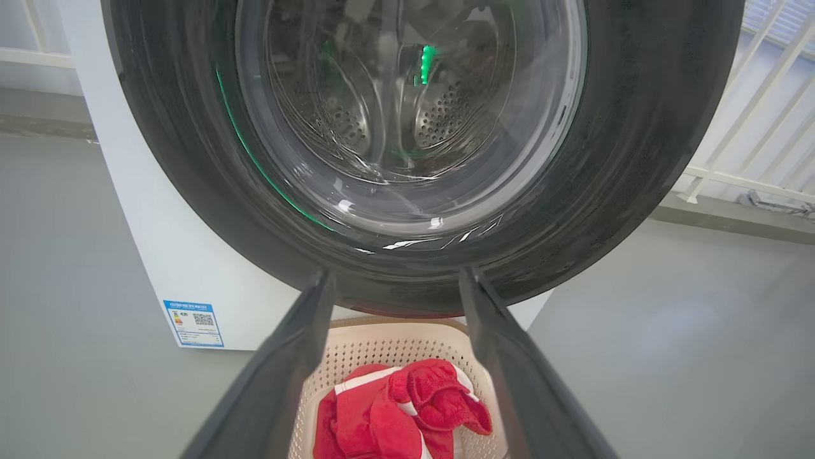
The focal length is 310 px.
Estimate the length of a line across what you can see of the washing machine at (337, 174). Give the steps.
True span ≈ 51.9 cm
Edges: (111, 174), (679, 174)
Span in pixels = 679 - 111 = 568 px
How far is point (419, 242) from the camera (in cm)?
35.6
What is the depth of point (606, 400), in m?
0.543
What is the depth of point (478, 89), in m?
0.320
